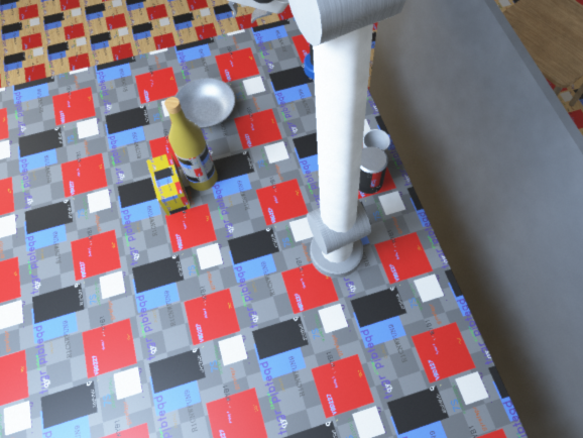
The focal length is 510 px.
[INFO] 3D distance between the bottle at (190, 147) and the spot at (183, 210): 0.2 metres
[INFO] estimated depth of the can at (372, 170): 1.2 metres
[INFO] the box at (168, 184) to the bowl at (206, 101) dist: 0.3 metres
[INFO] the can at (372, 170) ↔ the spot at (199, 173) distance: 0.4 metres
[INFO] measured depth of the bowl at (206, 101): 1.4 metres
[INFO] the spot at (335, 275)–the spot at (339, 186) distance: 0.4 metres
